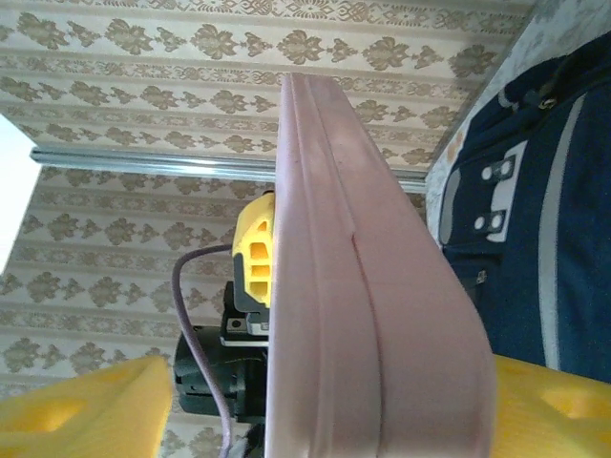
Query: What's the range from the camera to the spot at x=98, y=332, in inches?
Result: It's about 30.7 in away.
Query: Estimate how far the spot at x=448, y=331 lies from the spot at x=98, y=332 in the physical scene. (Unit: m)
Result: roughly 0.875 m
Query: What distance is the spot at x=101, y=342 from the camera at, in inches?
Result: It's about 30.5 in away.
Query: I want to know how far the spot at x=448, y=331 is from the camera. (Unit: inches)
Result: Approximately 2.7 in.
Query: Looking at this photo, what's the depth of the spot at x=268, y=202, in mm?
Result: Somewhere near 207 mm.
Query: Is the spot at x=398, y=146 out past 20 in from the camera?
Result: Yes
